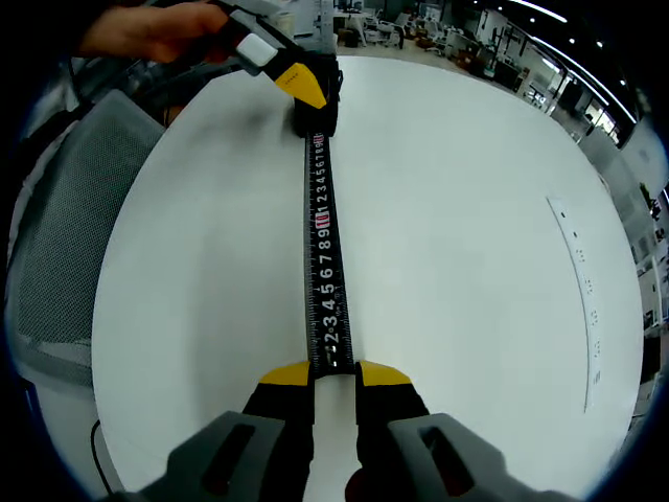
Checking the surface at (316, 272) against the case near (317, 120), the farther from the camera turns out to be the case near (317, 120).
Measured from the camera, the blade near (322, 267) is 14 centimetres away.
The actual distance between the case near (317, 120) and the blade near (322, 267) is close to 15 centimetres.
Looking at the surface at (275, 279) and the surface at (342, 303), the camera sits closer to the surface at (342, 303).
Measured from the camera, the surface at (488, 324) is 14 centimetres away.
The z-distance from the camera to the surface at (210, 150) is 21 centimetres.
